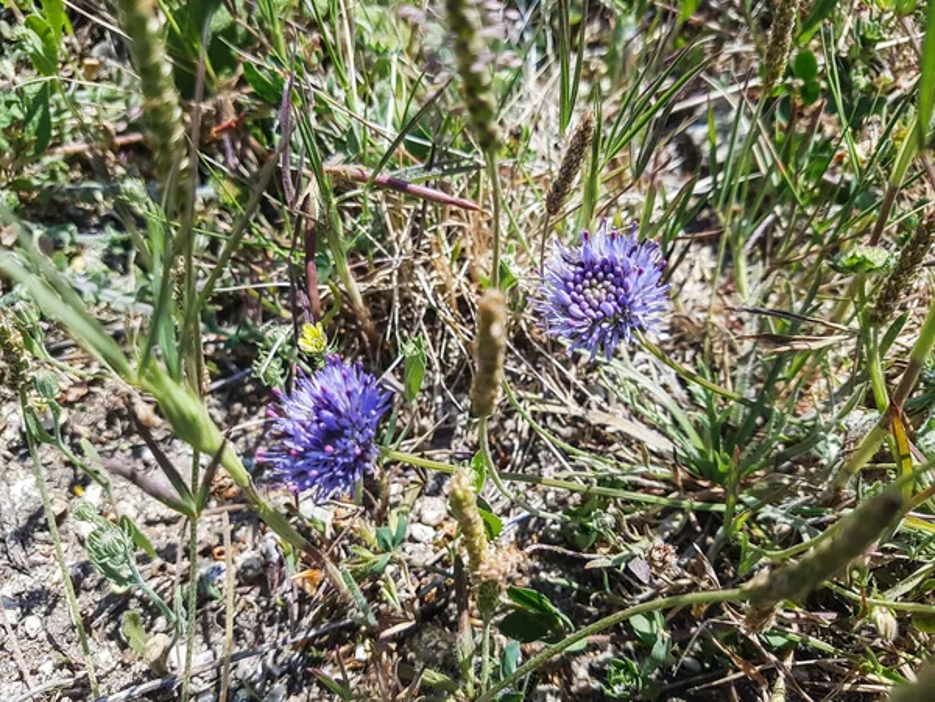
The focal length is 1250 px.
Before I pick it up, is the purple flower head at (326, 431) wider than 0.01 m?
yes
I need the width of the brown seed spike at (490, 353).
0.004 m
what is distance between the hairy green stem at (496, 216) and the purple flower head at (326, 431)
0.068 m
What does the brown seed spike at (490, 353) measure lengthwise?
0.020 m
